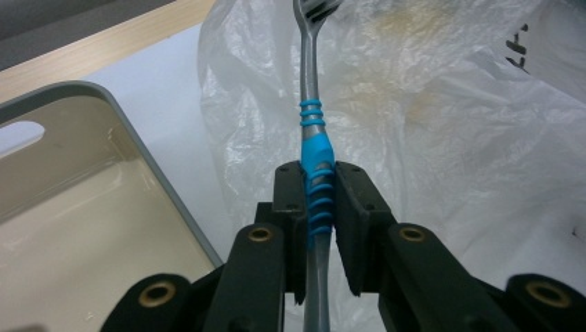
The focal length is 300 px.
Determine whether point (x=377, y=166) is positioned farther from the camera than the metal fork near (x=313, y=104).
1) No
2) Yes
2
depth from camera for point (x=434, y=145)
1) 30.7 centimeters
2) 49.8 centimeters
1
So which is further, point (x=471, y=130) or point (x=54, y=190)?
1) point (x=471, y=130)
2) point (x=54, y=190)
1
Distance between point (x=471, y=130) and the metal fork near (x=313, y=104) please
1) 28.8 centimeters
2) 117.5 centimeters
3) 237.5 centimeters
4) 58.1 centimeters
1
How far is point (x=342, y=121) from where the picture was taken?
1) 31.7 centimeters
2) 45.8 centimeters
1
the depth at point (x=499, y=105)?
1) 33.0 centimeters
2) 21.6 centimeters
3) 76.6 centimeters
4) 50.3 centimeters
1
How far is point (x=509, y=78) from where the picture was taken?
1) 21.9 centimeters
2) 13.8 centimeters
3) 34.9 centimeters
3
